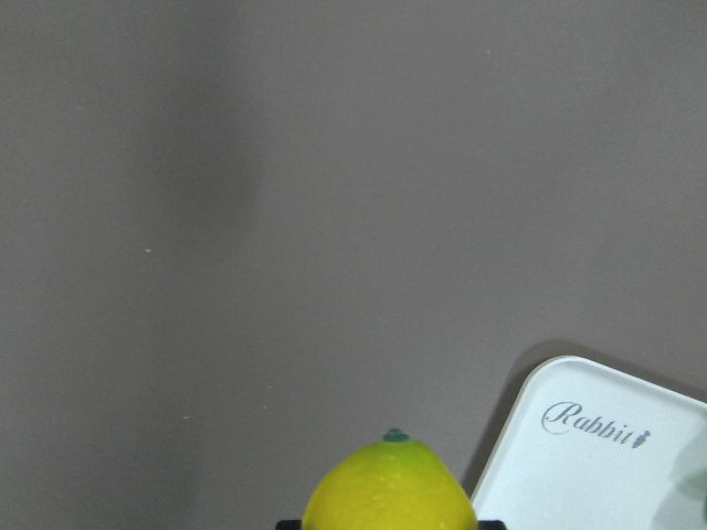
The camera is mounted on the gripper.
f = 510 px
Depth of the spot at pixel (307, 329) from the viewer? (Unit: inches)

13.9 in.

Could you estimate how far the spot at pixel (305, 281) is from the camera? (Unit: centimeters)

34.7 cm.

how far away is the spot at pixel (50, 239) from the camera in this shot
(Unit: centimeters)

32.7 cm.

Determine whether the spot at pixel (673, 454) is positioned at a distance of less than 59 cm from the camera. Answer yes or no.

Yes.

